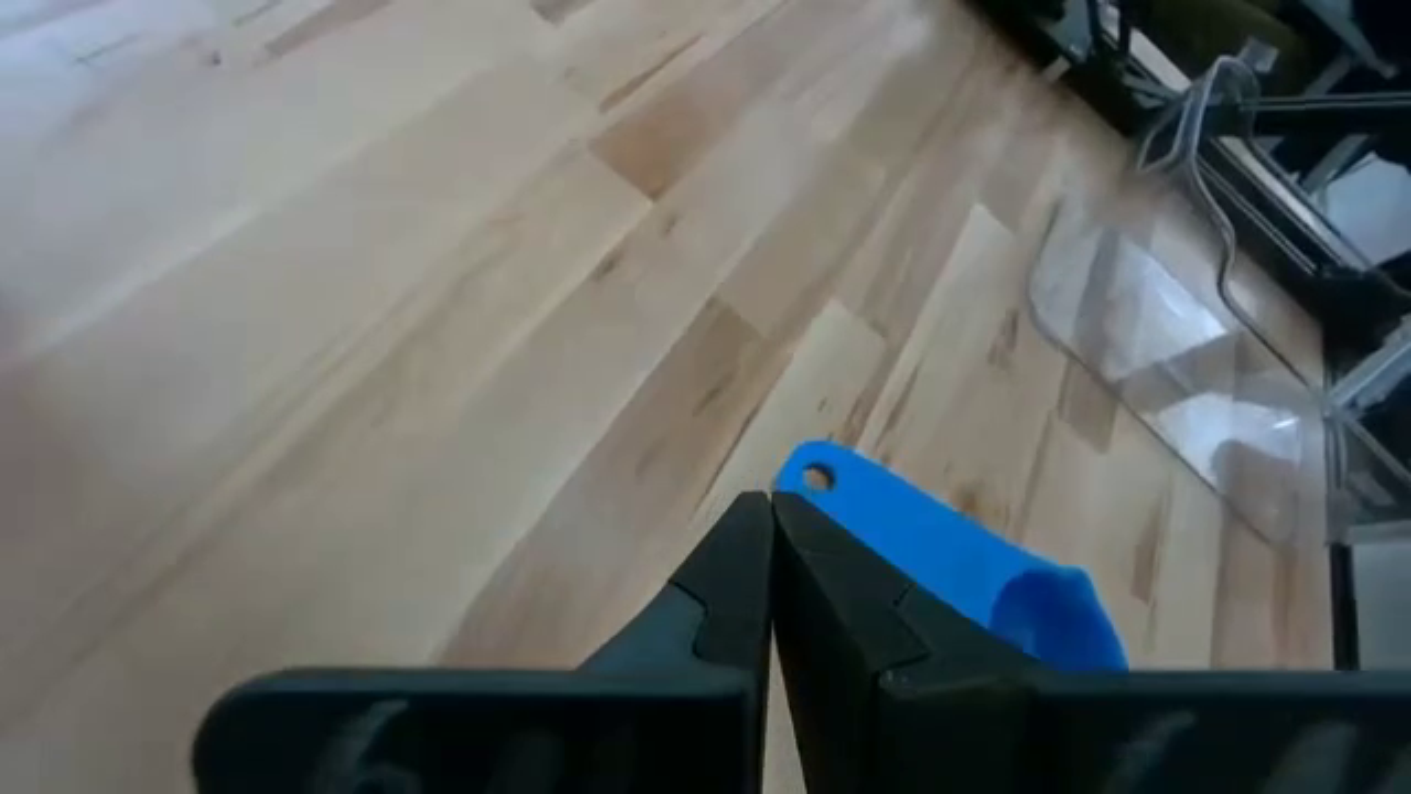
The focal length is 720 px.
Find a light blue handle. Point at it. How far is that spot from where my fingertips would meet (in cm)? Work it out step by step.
Where the fingertips would meet: pixel (776, 529), depth ~ 11.0 cm
Light blue handle: pixel (1026, 596), depth ~ 23.1 cm
Forward = object depth - fingertip depth = 23.1 - 11.0 = 12.1 cm
Right of the fingertips ~ 9.3 cm
Down from the fingertips ~ 4.3 cm
Straight-line distance = sqrt(forward**2 + right**2 + down**2) = sqrt(12.1**2 + 9.3**2 + 4.3**2) = 15.9 cm
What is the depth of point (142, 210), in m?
0.219
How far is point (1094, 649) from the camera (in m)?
0.234
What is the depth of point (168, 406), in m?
0.202
